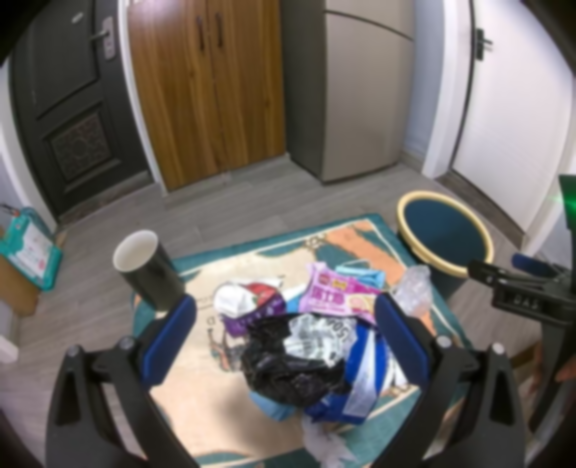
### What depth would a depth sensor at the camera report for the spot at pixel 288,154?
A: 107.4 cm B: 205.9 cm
A

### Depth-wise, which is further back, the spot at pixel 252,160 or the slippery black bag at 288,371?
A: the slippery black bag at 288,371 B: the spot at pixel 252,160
B

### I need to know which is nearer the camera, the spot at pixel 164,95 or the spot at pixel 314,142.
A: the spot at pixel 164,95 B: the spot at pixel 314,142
A

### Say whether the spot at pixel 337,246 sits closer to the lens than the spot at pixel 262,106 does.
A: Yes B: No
A

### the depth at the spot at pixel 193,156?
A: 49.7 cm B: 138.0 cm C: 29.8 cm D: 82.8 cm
D

